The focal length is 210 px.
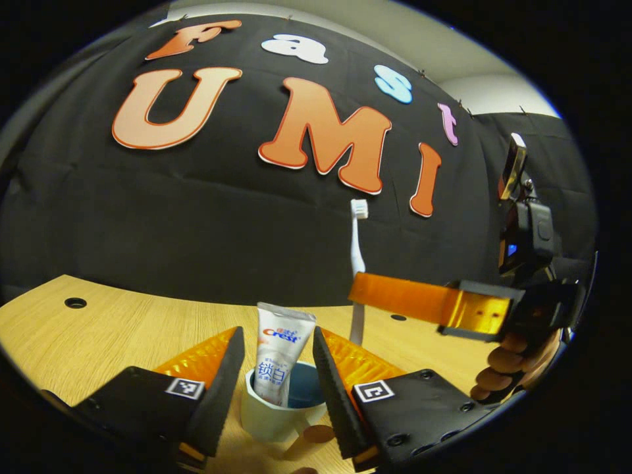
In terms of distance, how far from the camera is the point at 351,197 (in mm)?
659

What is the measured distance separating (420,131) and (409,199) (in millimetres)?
362

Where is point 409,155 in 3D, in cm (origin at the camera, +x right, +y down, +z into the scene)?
(37.6, -35.6, 71.4)

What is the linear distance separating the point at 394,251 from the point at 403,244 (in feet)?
0.164

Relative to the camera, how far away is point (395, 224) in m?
0.728

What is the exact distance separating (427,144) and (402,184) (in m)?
0.282

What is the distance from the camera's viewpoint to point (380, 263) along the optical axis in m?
0.723

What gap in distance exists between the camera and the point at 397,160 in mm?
697

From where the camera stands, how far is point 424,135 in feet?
2.380

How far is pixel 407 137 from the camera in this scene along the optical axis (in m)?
0.707

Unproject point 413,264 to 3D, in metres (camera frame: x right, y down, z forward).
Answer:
(0.392, 0.119, 0.774)

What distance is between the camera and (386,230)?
2.336ft

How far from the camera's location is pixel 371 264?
71.1 cm

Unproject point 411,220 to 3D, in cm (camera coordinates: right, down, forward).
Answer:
(36.7, -7.0, 74.3)

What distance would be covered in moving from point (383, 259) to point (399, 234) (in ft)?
0.398

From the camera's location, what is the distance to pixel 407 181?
2.354ft
